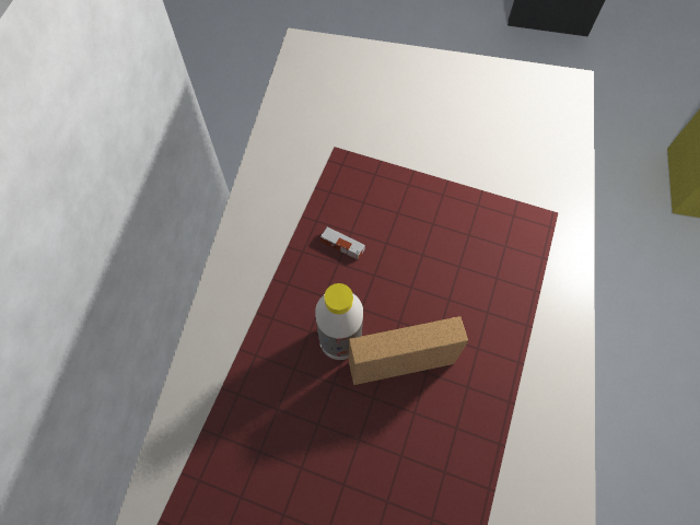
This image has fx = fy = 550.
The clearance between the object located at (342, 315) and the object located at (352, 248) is 8.8cm.
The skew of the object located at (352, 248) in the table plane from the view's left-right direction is 29°.
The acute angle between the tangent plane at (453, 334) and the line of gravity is 90°.
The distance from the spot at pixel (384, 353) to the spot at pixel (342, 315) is 6.3cm.
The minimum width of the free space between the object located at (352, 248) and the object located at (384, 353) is 13.7cm.
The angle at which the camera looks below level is 64°.
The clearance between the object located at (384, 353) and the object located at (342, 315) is 0.5cm.
